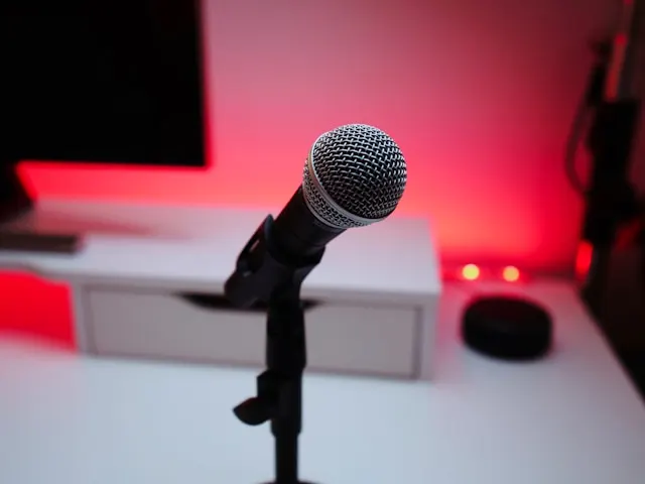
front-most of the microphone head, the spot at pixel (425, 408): the microphone head
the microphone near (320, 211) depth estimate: 59.8 cm
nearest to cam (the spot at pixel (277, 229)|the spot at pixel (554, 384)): the spot at pixel (277, 229)
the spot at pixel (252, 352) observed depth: 89.5 cm
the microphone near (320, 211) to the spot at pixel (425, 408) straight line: 30.1 cm
